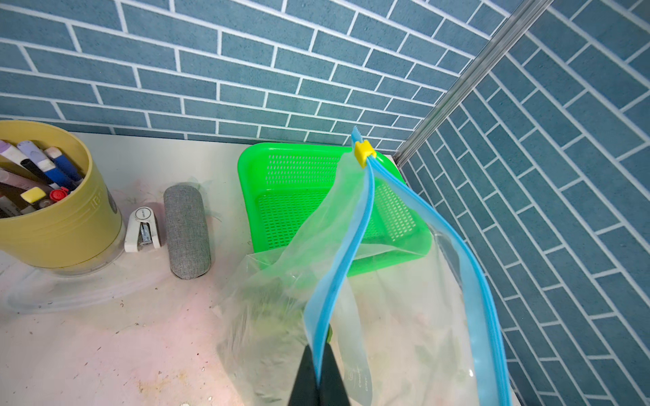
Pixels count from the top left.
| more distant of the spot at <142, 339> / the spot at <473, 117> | The spot at <473, 117> |
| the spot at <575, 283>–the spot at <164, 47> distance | 84.6 cm |
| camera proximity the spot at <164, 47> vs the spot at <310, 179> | The spot at <164, 47> |
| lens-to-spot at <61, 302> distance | 29.6 cm |
